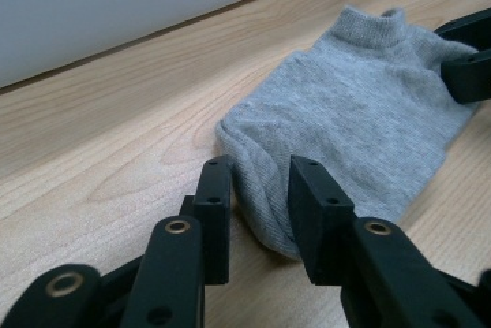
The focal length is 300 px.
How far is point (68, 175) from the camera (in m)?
0.114
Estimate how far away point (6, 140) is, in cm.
11.9
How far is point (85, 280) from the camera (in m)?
0.054
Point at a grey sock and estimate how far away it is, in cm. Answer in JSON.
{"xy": [353, 107], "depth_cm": 12.9}
